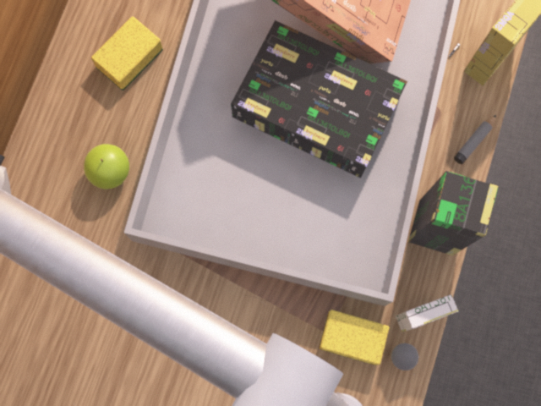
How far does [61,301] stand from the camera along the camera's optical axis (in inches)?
47.22

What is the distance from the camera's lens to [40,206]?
1.23 metres

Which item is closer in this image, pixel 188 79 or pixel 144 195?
pixel 144 195

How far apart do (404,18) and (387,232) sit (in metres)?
0.34

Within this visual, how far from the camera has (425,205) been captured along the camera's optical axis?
3.780 ft

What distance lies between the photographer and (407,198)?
1.19 meters

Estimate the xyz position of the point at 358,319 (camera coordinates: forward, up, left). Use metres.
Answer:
(1.160, -0.171, -0.130)

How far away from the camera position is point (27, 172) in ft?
4.07

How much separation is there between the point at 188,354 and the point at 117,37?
0.78m

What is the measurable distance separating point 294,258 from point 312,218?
6.8 centimetres

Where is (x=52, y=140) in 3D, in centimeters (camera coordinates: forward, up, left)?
(125.3, 9.8, 34.5)

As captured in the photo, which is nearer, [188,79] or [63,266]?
[63,266]

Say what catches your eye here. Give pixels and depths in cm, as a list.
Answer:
- box [317, 98]: 119.8 cm

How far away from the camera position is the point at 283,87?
1.20 m

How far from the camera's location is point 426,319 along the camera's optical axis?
1.11 m

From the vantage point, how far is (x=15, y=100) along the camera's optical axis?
4.247 feet

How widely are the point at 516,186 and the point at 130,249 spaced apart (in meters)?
1.08

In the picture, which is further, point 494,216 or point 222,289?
point 494,216
